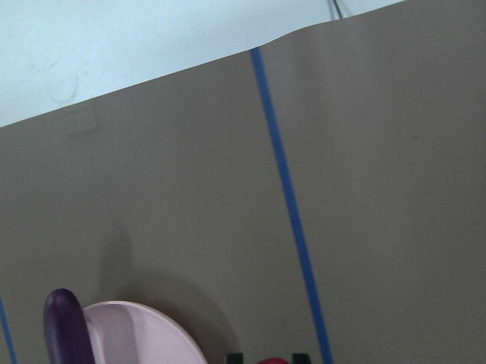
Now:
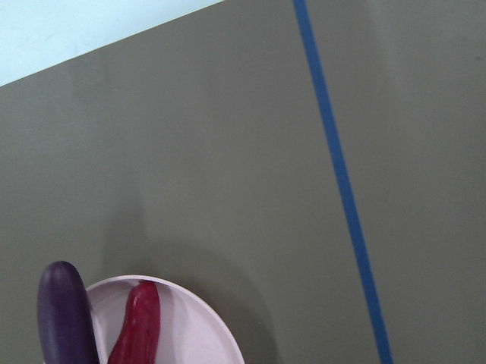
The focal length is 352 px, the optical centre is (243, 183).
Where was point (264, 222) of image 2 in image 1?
[233, 262]
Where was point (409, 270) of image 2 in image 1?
[353, 313]
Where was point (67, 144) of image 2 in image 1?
[67, 180]
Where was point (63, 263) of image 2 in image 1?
[63, 290]
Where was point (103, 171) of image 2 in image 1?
[98, 206]
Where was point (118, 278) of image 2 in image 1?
[110, 302]
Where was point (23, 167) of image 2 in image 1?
[31, 198]
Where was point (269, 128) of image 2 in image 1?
[238, 181]
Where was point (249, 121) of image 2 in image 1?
[221, 174]
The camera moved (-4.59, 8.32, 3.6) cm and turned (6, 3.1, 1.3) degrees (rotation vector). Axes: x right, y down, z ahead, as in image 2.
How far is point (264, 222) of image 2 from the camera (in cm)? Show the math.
Match in image 1: (233, 262)
Lens distortion: small
Without the rotation = (233, 262) rotated by (-6, -3.1, -1.3) degrees = (216, 303)
Parallax in y = 303 - 222 = 81 px
Pixels from centre = 303 - 183 = 120 px
Depth = (focal length * move down - pixels from centre * move ahead) / parallax = (352 * 8.32 - 120 * 3.6) / 81 = (2928.64 - 432) / 81 = 2496.64 / 81 = 30.8 cm
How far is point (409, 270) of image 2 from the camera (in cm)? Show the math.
Match in image 1: (353, 313)
Lens distortion: small
Without the rotation = (353, 313) rotated by (-6, -3.1, -1.3) degrees = (340, 352)
Parallax in y = 352 - 270 = 82 px
Pixels from centre = 352 - 183 = 169 px
Depth = (focal length * move down - pixels from centre * move ahead) / parallax = (352 * 8.32 - 169 * 3.6) / 82 = (2928.64 - 608.4) / 82 = 2320.24 / 82 = 28.3 cm
